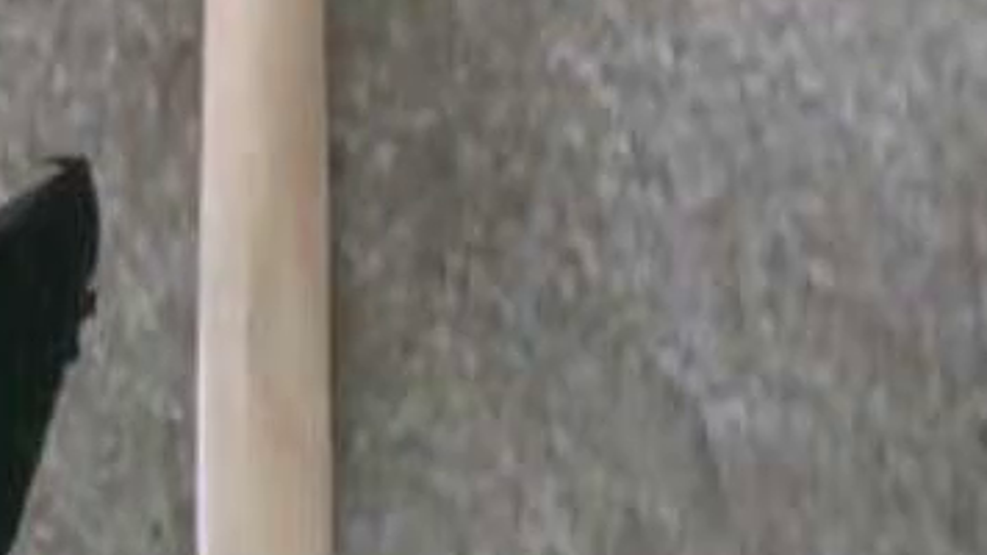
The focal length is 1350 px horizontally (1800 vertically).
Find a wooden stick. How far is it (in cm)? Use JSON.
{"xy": [270, 331], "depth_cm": 16.2}
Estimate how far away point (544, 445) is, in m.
0.158
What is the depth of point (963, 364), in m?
0.141
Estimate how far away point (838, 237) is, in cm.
14.6
